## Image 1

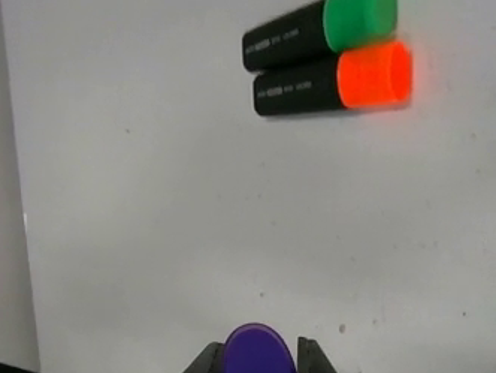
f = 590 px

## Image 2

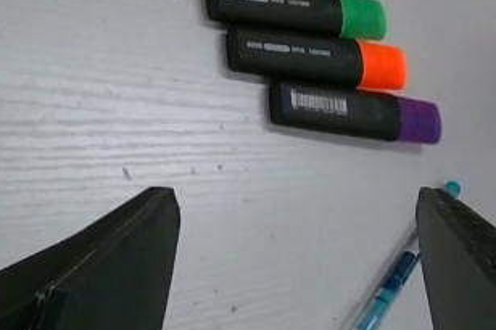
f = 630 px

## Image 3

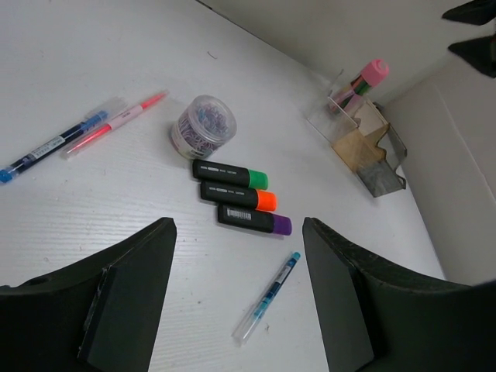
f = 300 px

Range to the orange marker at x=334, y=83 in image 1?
Maybe 28 cm.

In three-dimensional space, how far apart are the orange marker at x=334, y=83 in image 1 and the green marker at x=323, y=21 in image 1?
My estimate is 3 cm.

